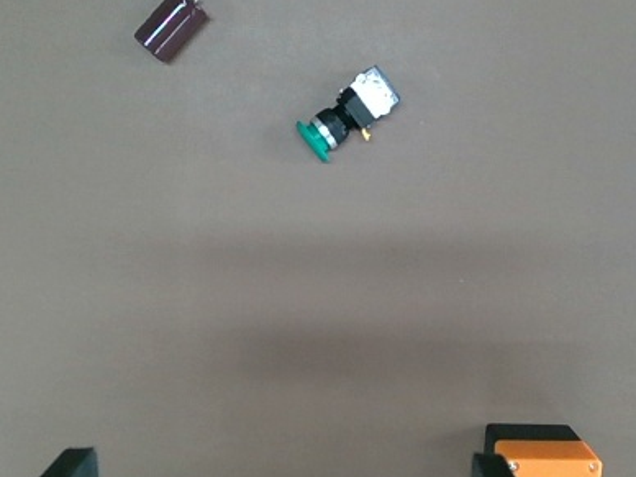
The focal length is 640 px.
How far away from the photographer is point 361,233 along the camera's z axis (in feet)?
1.73

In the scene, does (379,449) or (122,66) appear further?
(379,449)

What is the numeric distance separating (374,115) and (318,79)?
5.7cm

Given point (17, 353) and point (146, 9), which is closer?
point (146, 9)

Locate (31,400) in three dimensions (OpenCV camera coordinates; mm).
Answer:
(-249, 141, 556)

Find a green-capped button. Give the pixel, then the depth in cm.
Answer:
(343, 117), 49.0 cm

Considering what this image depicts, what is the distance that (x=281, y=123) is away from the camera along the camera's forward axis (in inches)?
20.15

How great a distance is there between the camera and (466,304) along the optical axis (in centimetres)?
53.7

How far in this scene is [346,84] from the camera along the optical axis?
1.658 ft

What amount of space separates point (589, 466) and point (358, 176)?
0.969 ft

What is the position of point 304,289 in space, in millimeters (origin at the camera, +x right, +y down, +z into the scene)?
(-11, 43, 536)

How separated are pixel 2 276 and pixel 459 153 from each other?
0.39 metres

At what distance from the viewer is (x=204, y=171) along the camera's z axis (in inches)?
20.44

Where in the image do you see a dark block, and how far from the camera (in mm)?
(171, 22), 477 mm

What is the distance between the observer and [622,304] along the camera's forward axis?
0.54 metres

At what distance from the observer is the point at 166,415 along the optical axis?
557mm

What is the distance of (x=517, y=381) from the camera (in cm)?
54.9

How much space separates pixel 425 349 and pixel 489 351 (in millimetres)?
55
